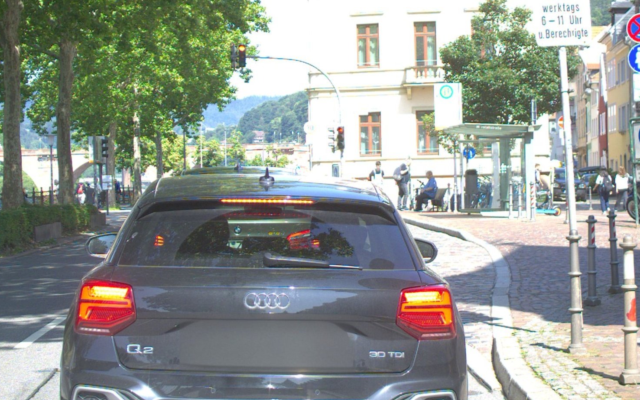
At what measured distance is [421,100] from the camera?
69845 mm

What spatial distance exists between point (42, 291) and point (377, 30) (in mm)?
51832

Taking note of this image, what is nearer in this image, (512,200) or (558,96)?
(512,200)

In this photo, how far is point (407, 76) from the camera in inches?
2753

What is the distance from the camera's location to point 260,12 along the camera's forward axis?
4439cm

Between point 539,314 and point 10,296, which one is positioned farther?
point 10,296

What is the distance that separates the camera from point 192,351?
590 cm

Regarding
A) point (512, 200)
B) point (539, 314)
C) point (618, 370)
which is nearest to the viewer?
point (618, 370)

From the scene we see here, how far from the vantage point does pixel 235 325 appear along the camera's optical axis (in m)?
5.94

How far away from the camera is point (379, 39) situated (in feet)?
230

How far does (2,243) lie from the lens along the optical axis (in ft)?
104

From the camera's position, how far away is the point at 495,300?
16.5 metres

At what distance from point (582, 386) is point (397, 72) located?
200 feet

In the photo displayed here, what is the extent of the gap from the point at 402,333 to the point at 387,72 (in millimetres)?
64391

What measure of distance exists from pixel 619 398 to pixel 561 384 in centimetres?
67

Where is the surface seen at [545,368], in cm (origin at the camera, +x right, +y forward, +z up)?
(156, 1030, -116)

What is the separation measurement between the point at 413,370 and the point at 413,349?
0.09 meters

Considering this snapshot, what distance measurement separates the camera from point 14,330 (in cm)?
1452

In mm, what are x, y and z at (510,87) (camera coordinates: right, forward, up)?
(5624, 43968, 3290)

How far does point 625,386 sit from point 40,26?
38.8m

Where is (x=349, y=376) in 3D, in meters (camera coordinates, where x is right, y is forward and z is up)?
(0.12, 5.97, -0.70)

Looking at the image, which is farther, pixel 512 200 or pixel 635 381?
pixel 512 200

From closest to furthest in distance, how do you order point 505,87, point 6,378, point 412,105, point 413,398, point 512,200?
1. point 413,398
2. point 6,378
3. point 512,200
4. point 505,87
5. point 412,105
